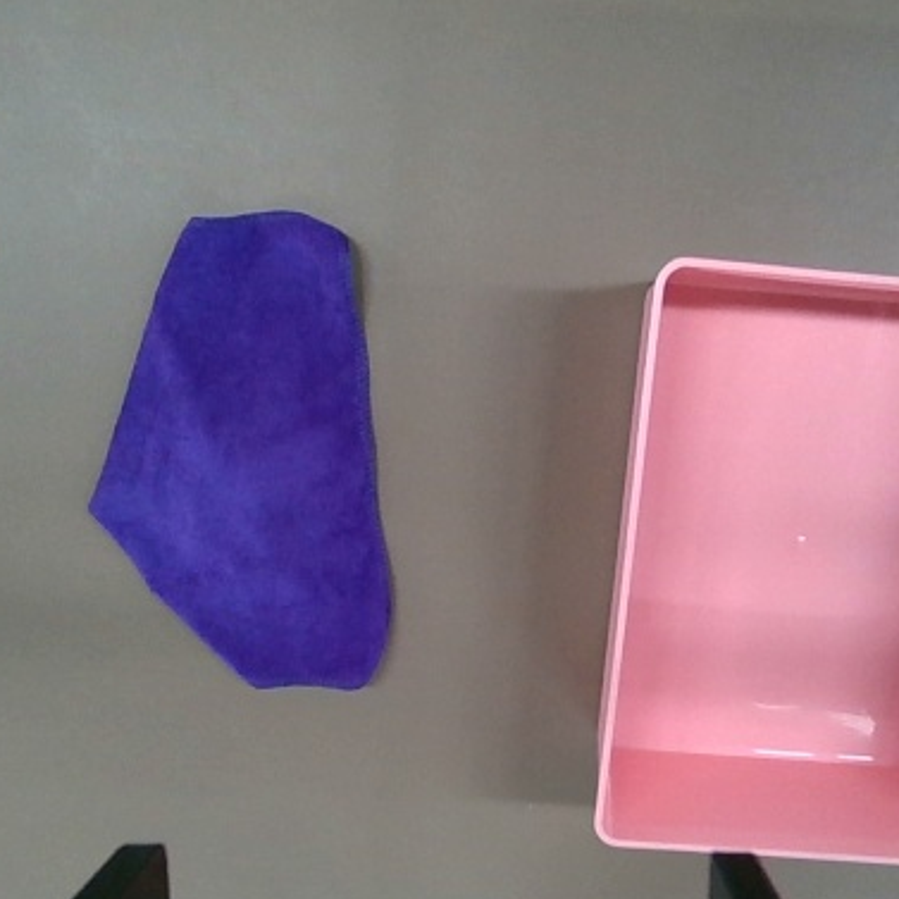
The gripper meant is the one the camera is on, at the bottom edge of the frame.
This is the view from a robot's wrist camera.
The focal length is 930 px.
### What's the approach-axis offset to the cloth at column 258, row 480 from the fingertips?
40.4 centimeters from the fingertips.

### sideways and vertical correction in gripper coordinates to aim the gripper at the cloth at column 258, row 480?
It's 13.7 centimeters to the left and 4.5 centimeters up in the gripper's frame.

